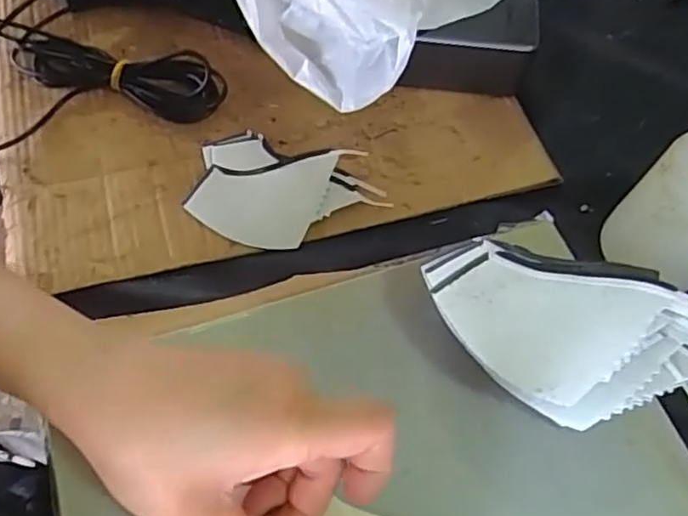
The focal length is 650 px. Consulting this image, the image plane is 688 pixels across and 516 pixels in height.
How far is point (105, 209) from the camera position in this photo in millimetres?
408

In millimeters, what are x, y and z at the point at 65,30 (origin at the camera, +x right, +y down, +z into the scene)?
(-209, -171, 481)

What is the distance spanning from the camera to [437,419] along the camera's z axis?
32.3 cm

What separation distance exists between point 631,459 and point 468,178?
202 mm

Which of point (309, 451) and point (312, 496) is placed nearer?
point (309, 451)

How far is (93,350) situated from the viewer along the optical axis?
249 mm

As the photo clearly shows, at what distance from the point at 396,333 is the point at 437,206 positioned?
0.120 meters

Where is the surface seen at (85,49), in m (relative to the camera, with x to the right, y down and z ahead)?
(-0.184, -0.149, 0.458)

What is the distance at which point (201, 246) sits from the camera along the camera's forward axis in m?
0.401

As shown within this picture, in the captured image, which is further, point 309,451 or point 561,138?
point 561,138

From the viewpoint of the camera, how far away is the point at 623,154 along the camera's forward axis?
1.516 ft

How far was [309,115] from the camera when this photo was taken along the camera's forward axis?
1.516ft

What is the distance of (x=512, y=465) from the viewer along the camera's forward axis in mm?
314

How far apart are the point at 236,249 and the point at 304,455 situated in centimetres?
19.0

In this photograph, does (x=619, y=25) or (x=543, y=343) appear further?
(x=619, y=25)

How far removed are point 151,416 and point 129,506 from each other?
0.124 ft

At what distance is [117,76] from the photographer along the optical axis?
446 mm

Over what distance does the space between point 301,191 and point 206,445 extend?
8.38 inches

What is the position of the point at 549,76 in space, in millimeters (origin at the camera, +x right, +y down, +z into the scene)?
(153, -135, 489)

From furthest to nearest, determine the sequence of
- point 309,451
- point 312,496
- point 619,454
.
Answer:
1. point 619,454
2. point 312,496
3. point 309,451

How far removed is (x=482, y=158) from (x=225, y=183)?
175 millimetres

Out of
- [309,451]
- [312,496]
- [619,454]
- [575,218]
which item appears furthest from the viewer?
[575,218]

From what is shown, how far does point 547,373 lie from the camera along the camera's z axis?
29.2 centimetres
